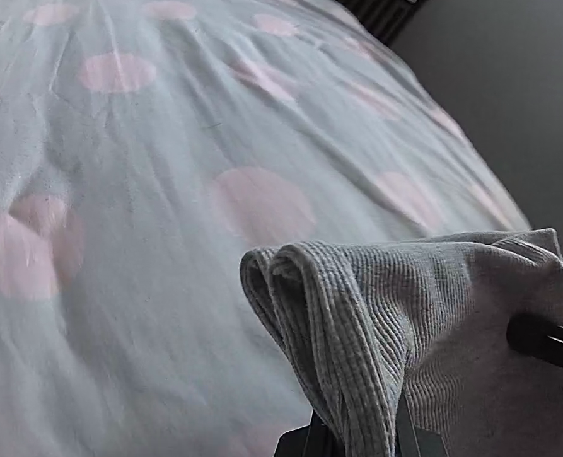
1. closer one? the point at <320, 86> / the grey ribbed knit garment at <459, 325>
The grey ribbed knit garment at <459, 325>.
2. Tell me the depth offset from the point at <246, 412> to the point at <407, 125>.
267 mm.
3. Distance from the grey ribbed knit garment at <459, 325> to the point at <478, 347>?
15 mm.
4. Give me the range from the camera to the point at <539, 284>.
148 mm.
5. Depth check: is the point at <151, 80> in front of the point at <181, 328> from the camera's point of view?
No.
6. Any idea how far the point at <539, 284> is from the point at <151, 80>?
328 mm.
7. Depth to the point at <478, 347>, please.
141 mm.
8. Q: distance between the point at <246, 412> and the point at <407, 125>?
382 mm.
